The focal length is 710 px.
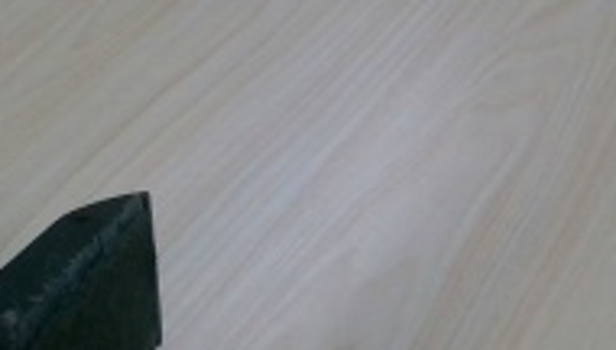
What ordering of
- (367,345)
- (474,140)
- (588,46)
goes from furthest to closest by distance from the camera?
(588,46)
(474,140)
(367,345)

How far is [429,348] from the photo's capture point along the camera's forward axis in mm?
249

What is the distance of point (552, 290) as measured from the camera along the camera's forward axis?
25.8 cm

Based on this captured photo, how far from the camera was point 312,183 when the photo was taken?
28.8cm

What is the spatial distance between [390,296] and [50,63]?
187 millimetres

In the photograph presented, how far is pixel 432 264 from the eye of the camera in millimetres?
266

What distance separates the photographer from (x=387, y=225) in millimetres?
276

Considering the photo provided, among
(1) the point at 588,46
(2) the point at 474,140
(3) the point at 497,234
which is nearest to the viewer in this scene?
(3) the point at 497,234

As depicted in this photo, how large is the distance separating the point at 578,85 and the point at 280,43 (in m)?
0.137

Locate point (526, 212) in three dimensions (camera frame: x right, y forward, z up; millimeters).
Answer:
(88, 276, -15)

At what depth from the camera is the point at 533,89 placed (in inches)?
12.16

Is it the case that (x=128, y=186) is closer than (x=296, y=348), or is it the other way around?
(x=296, y=348)

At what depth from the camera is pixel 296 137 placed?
0.300 metres

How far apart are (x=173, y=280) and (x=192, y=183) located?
0.141ft

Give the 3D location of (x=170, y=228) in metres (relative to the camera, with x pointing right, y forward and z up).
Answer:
(-0.053, 0.280, -0.021)

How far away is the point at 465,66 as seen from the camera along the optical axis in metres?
0.317

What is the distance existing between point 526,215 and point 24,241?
196 millimetres

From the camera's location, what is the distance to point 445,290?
26.0 cm

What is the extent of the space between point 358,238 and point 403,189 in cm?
2.9

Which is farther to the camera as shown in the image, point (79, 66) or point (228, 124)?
point (79, 66)

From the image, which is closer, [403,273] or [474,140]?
[403,273]

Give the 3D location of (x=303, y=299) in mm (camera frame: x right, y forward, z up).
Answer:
(-1, 261, -46)

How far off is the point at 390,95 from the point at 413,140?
0.026 metres
